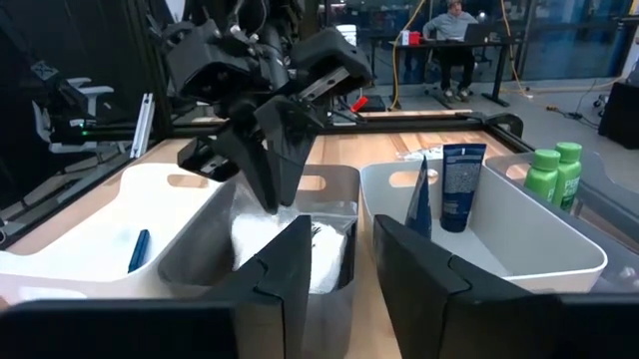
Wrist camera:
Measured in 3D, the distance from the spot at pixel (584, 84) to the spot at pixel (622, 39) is 64.0 centimetres.
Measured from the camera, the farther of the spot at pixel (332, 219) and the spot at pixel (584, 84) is the spot at pixel (584, 84).
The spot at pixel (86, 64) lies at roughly 247.5 centimetres from the camera.
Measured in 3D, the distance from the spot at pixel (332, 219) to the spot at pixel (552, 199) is 23.4 centimetres.
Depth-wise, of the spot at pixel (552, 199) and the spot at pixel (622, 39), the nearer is the spot at pixel (552, 199).
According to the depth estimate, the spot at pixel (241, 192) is 36.4 centimetres from the camera.
